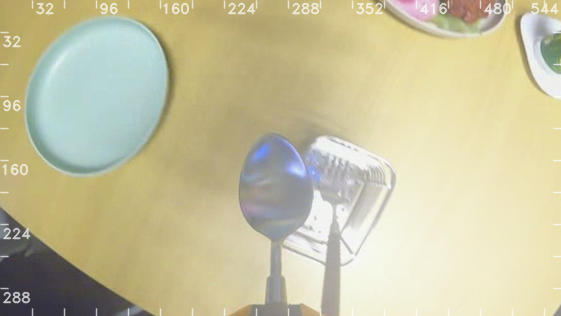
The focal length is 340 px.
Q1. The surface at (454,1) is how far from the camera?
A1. Approx. 323 mm

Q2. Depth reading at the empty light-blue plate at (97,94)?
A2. Approx. 357 mm

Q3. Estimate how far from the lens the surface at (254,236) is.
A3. Approx. 331 mm

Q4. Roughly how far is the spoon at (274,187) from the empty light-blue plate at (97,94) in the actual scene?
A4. Approx. 309 mm

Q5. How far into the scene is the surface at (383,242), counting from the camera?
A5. Approx. 327 mm

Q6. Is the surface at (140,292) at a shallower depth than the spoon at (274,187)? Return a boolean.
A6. False

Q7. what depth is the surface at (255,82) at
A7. Approx. 352 mm

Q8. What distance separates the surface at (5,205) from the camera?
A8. Approx. 349 mm

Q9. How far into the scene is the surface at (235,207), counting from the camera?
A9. Approx. 335 mm

